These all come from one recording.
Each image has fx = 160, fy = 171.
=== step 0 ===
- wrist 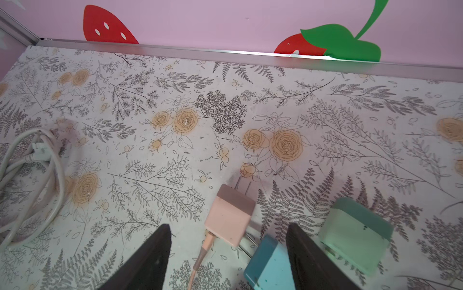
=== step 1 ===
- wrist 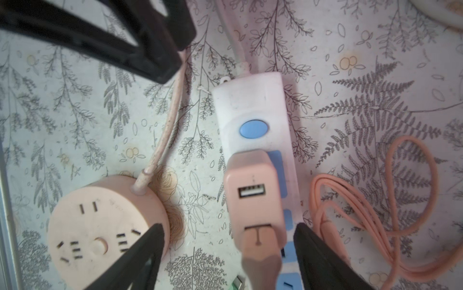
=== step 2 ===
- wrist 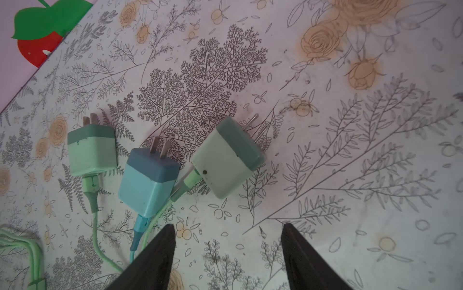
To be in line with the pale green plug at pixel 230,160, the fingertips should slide 3 mm to the right.
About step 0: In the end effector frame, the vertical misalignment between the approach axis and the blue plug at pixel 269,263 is 69 mm down.
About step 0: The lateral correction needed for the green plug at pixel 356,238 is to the right.
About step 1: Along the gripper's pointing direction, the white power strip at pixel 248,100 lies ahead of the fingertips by 52 mm.
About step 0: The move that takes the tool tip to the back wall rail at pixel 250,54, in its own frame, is 41 mm to the right, 87 mm up and 249 mm forward.
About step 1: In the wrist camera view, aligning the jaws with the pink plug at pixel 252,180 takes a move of 12 mm to the right and 39 mm up.
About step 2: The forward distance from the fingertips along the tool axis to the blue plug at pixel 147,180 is 47 mm.
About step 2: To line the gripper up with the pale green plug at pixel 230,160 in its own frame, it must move 24 mm up.
